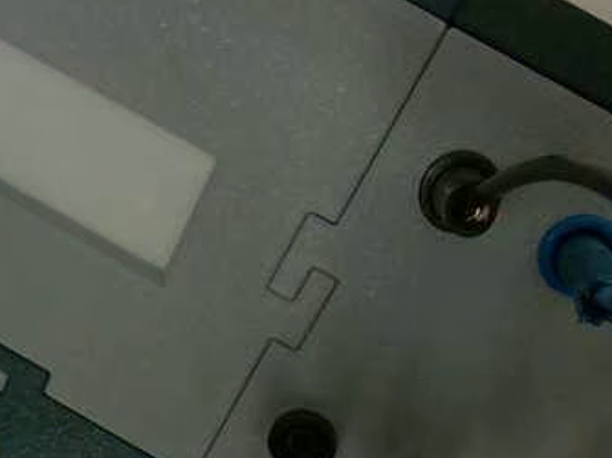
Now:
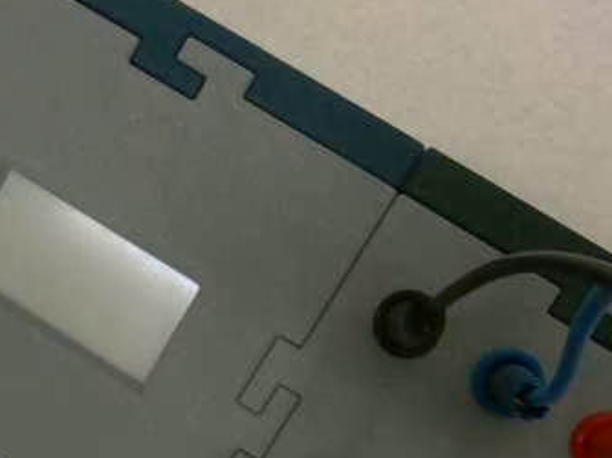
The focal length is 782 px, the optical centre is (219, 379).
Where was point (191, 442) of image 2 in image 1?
[220, 333]
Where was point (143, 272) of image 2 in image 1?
[151, 147]
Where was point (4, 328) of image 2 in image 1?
[8, 220]
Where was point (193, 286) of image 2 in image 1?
[209, 160]
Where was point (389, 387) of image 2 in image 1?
[439, 265]
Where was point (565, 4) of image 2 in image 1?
out of view
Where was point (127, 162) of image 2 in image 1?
[118, 12]
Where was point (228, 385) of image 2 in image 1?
[256, 271]
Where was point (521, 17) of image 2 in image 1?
out of view
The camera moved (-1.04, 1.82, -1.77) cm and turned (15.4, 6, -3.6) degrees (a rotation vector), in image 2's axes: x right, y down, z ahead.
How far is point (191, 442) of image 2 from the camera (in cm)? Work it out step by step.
In image 1: (220, 333)
Lens distortion: small
With the camera's turn undone = (220, 333) rotated by (-15.4, -6, 3.6) degrees = (133, 544)
Shift in y = 544 - 442 = 102 px
Pixels from centre = 544 - 379 = 165 px
Depth = (focal length * move down - pixels from centre * move ahead) / shift = (782 * 1.82 - 165 * (-1.77)) / 102 = (1423.24 - (-292.05)) / 102 = 1715.29 / 102 = 16.8 cm
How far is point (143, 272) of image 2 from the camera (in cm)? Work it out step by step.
In image 1: (151, 147)
Lens distortion: small
With the camera's turn undone = (151, 147) rotated by (-15.4, -6, 3.6) degrees = (80, 356)
Shift in y = 356 - 272 = 84 px
Pixels from centre = 356 - 379 = -23 px
Depth = (focal length * move down - pixels from centre * move ahead) / shift = (782 * 1.82 - (-23) * (-1.77)) / 84 = (1423.24 - 40.71) / 84 = 1382.53 / 84 = 16.5 cm
